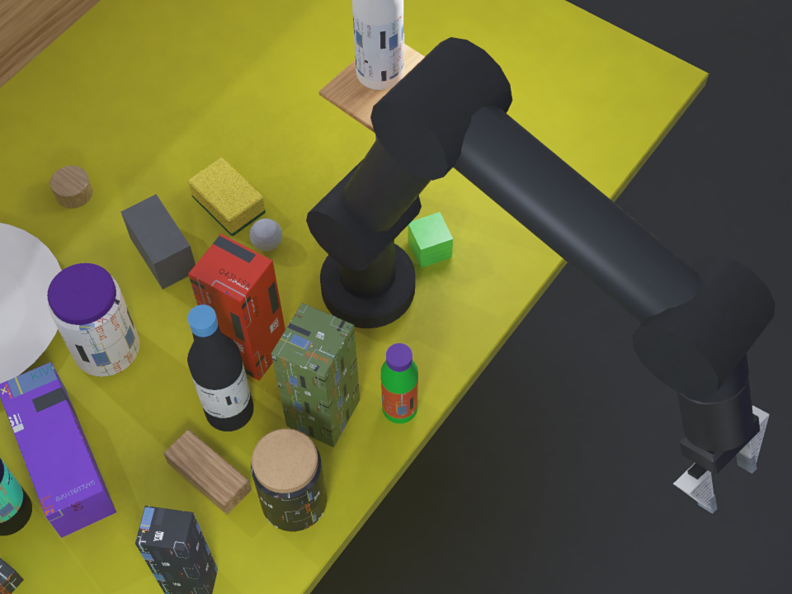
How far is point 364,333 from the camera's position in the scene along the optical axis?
1.55m

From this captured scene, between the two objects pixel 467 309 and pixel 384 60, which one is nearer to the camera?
pixel 384 60

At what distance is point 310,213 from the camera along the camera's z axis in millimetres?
1403

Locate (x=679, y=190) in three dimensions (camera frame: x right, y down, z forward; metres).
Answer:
(0.585, -0.221, 2.513)

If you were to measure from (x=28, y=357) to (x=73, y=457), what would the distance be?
7.40 inches

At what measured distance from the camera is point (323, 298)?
61.20 inches

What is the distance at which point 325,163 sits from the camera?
5.521 feet

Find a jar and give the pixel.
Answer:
(289, 479)

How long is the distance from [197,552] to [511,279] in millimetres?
556

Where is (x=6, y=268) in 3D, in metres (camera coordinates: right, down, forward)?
(-0.511, -0.037, 1.596)

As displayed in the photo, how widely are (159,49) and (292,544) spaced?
2.589 feet

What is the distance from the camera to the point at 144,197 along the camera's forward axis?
5.436ft

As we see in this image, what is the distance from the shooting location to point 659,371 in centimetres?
115.9

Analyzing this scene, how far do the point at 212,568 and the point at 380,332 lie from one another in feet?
1.21

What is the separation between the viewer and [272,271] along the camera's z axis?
138.6 cm

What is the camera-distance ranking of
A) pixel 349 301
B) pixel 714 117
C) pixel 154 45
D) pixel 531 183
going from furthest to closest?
pixel 714 117 > pixel 154 45 > pixel 349 301 > pixel 531 183

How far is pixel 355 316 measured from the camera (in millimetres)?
1524
